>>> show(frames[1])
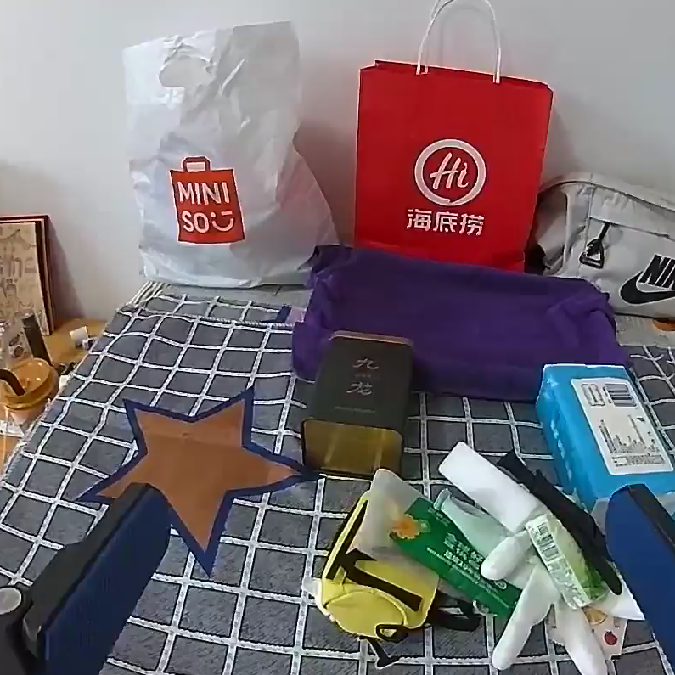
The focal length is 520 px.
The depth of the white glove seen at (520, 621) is 297 mm.
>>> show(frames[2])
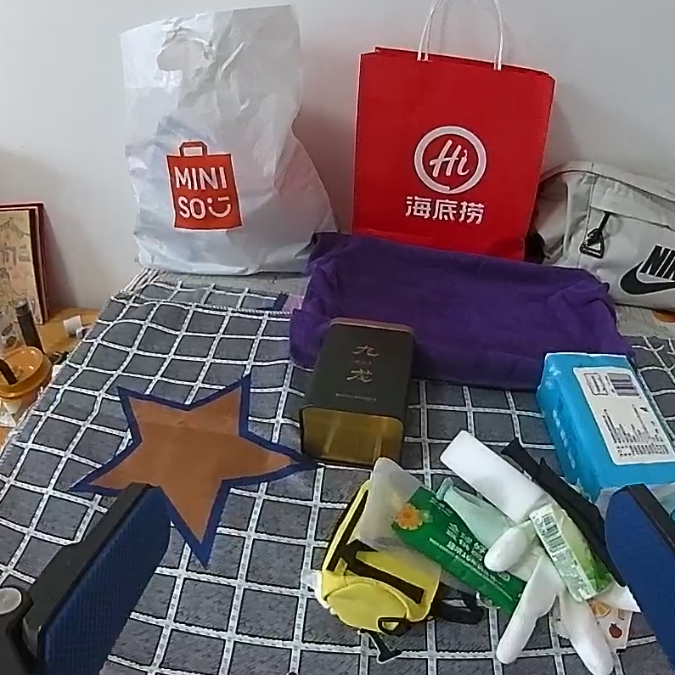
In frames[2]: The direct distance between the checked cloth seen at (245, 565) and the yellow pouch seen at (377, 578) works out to 97 mm.
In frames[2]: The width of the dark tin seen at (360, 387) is 80 mm.
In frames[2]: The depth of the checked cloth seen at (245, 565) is 328 mm.
